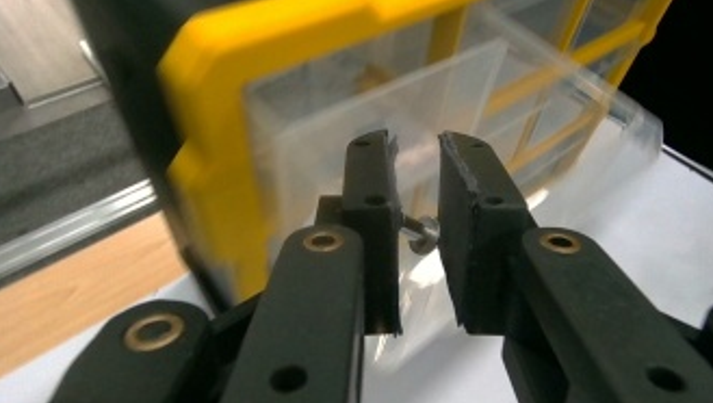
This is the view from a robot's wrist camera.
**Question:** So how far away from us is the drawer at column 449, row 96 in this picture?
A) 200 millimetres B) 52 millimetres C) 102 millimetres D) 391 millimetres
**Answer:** A) 200 millimetres

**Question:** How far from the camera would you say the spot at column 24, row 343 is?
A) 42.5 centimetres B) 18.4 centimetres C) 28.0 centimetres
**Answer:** A) 42.5 centimetres

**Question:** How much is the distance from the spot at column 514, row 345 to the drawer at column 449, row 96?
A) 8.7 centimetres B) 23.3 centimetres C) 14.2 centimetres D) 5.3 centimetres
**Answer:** C) 14.2 centimetres

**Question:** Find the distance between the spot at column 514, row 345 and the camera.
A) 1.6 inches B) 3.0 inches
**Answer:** B) 3.0 inches

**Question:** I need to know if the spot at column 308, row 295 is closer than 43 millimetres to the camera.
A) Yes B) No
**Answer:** B) No

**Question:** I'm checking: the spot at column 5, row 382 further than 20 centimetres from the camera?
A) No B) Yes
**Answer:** B) Yes

